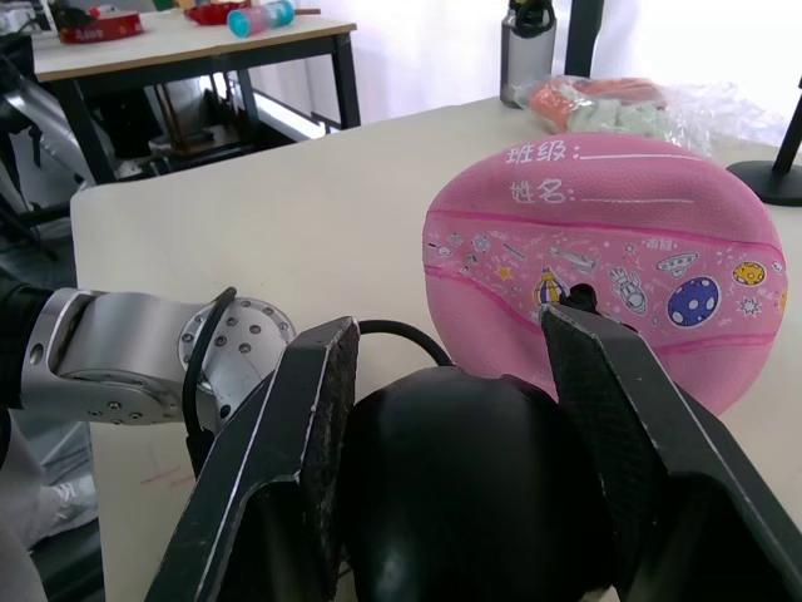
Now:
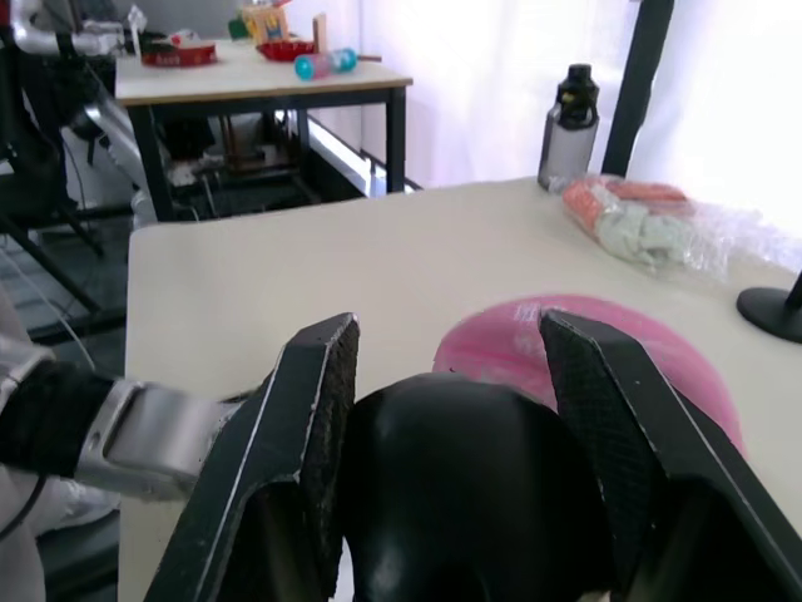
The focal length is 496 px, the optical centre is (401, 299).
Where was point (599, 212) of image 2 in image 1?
[570, 110]
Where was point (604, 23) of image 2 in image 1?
out of view
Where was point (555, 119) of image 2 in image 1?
[511, 26]
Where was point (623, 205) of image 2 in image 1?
[594, 99]
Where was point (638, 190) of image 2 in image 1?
[607, 85]
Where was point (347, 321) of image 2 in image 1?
on the gripper
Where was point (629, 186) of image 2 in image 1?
[597, 83]
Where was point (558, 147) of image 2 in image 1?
[517, 55]
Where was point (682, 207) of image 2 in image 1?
[654, 95]
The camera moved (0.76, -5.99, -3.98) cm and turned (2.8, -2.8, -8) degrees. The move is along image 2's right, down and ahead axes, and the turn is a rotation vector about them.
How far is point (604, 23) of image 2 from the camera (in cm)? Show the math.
In image 1: out of view, so can't triangulate
Depth ≈ 92.4 cm
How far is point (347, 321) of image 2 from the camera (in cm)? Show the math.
In image 1: it moves with the camera, so can't triangulate
Depth ≈ 9.1 cm
